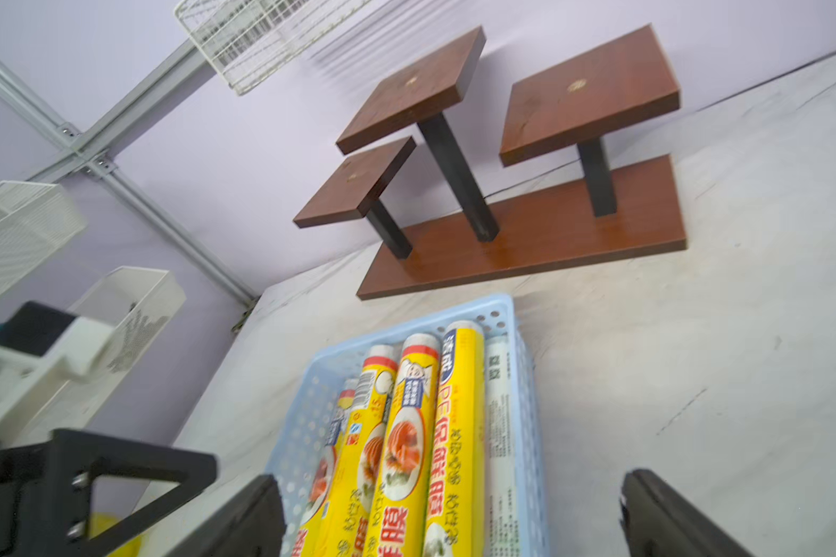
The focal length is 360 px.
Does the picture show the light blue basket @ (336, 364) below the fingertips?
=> No.
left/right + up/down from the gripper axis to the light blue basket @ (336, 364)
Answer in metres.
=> The alignment correction needed for the light blue basket @ (336, 364) in the gripper frame is 0.137 m to the left and 0.179 m down.
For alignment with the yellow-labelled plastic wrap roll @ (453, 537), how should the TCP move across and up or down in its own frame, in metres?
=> Move the gripper 0.002 m to the right and 0.142 m down.
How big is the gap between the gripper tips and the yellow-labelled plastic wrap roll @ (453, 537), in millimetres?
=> Approximately 160 mm.
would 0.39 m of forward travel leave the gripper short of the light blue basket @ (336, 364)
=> no
